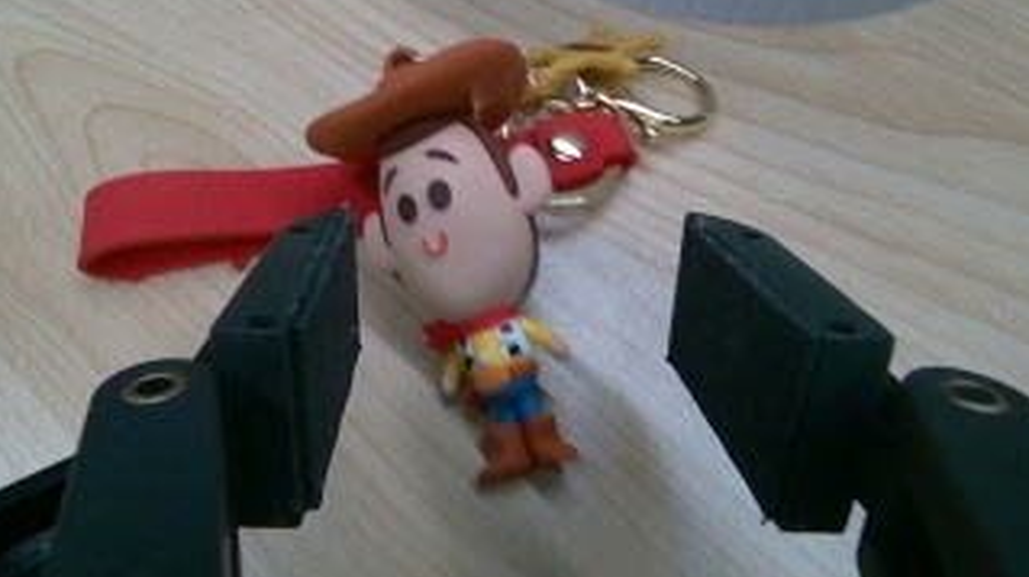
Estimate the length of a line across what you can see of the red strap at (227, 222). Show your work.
Actual size ≈ 1.9 cm
Edges: (223, 169), (230, 259)
Size in the image = √((230 - 223)² + (259 - 169)²) = 90 px
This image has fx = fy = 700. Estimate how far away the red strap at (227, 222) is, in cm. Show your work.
Distance from the camera = focal length × actual size / size in the image = 700 × 1.9 / 90 = 14.8 cm
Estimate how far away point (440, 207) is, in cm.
10.6
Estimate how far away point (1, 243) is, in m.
0.142
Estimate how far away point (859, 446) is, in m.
0.073
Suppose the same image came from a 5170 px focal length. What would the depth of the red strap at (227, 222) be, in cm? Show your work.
Distance from the camera = focal length × actual size / size in the image = 5170 × 1.9 / 90 = 109.1 cm
